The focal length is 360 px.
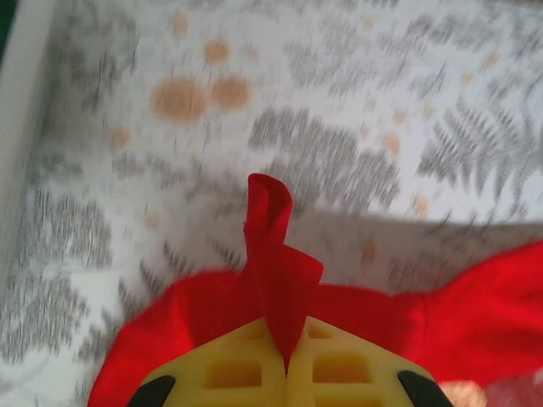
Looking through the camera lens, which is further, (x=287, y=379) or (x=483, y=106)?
(x=483, y=106)

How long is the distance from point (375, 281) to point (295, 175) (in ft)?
0.338

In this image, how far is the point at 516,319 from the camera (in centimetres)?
27.1

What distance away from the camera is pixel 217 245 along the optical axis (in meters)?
0.257

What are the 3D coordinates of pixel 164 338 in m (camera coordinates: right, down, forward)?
(-0.065, 0.082, 0.217)

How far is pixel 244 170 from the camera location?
0.897ft

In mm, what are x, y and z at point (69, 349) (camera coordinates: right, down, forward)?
(-128, 93, 225)

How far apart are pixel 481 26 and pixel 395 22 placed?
9.8cm

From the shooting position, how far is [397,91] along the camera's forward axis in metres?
0.316

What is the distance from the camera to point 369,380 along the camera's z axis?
6.3 centimetres

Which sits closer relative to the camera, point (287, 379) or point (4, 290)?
point (287, 379)

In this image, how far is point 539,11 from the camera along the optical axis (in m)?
0.374

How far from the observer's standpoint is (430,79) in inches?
12.84

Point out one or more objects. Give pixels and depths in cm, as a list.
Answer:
- tablecloth [367, 131]: 30.1 cm

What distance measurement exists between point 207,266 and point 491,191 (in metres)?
0.255

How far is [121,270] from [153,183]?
0.064 metres

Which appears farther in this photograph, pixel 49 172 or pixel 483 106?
pixel 483 106

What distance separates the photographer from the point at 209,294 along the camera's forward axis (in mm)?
232
